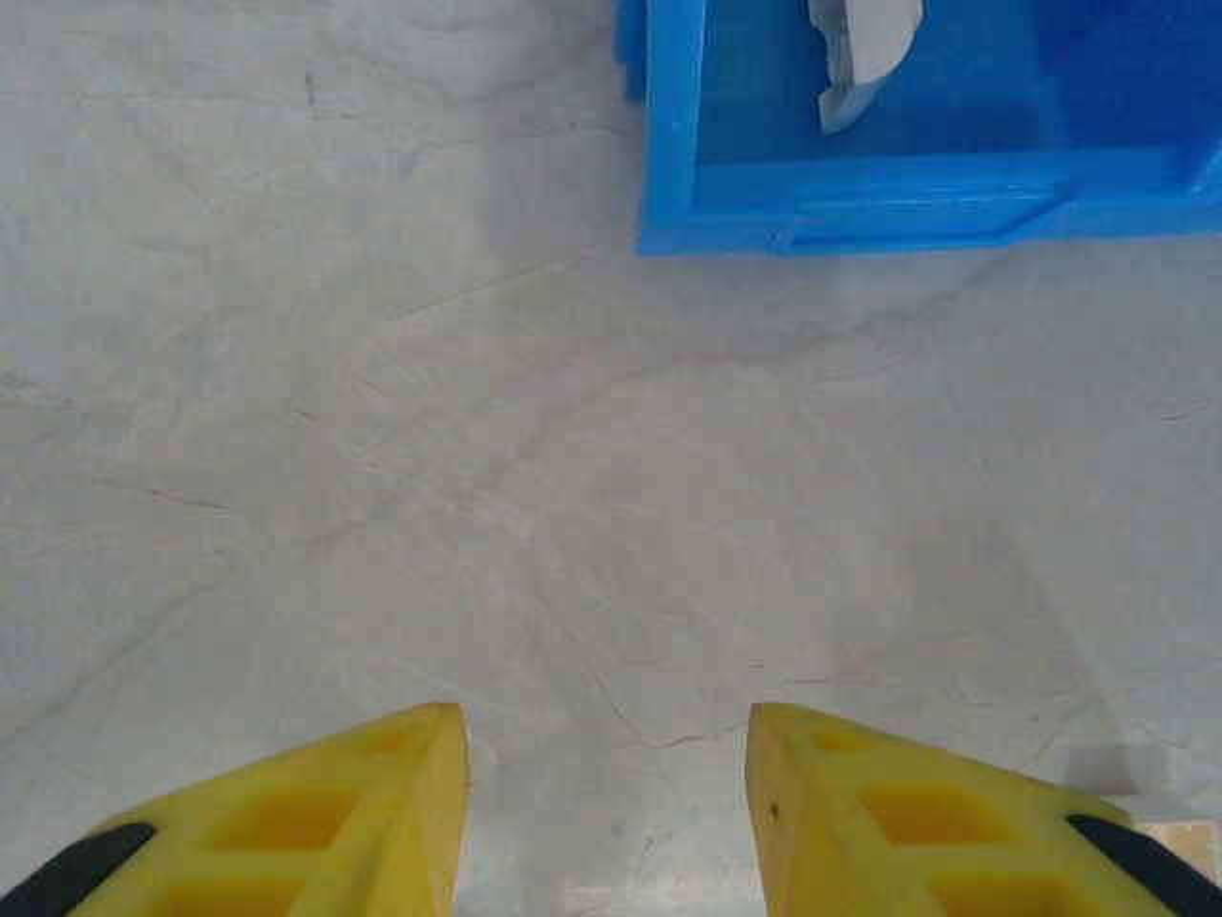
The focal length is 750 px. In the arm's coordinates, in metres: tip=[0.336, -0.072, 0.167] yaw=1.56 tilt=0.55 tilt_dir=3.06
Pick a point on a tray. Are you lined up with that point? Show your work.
Tray: at (860, 191)
Where the gripper would land: (584, 613)
Error right in the picture ≈ 0.071 m
Error up in the picture ≈ 0.113 m
Picture right, in the arm's axes = (cos(yaw), sin(yaw)) = (cos(1.56), sin(1.56)) = (0.011, 1.000)
Picture up, in the arm's axes = (-sin(yaw), cos(yaw)) = (-1.000, 0.011)
Move = error right * picture right + error up * picture up = 0.071 * (0.011, 1.000) + 0.113 * (-1.000, 0.011) = (-0.112, 0.072) m
Goal = tip + move = (0.336, -0.072) + (-0.112, 0.072) = (0.224, 0.000) m
Length of the move = sqrt((-0.112)^2 + 0.072^2) = 0.133 m
Lined up (within 0.02 m)? 0.133 >= 0.02, so no
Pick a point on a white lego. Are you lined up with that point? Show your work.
White lego: at (863, 58)
Where the gripper would land: (584, 613)
Error right in the picture ≈ 0.080 m
Error up in the picture ≈ 0.162 m
Picture right, in the arm's axes = (cos(yaw), sin(yaw)) = (cos(1.56), sin(1.56)) = (0.011, 1.000)
Picture up, in the arm's axes = (-sin(yaw), cos(yaw)) = (-1.000, 0.011)
Move = error right * picture right + error up * picture up = 0.080 * (0.011, 1.000) + 0.162 * (-1.000, 0.011) = (-0.161, 0.082) m
Goal = tip + move = (0.336, -0.072) + (-0.161, 0.082) = (0.175, 0.010) m
Length of the move = sqrt((-0.161)^2 + 0.082^2) = 0.181 m
Lined up (within 0.02 m)? 0.181 >= 0.02, so no
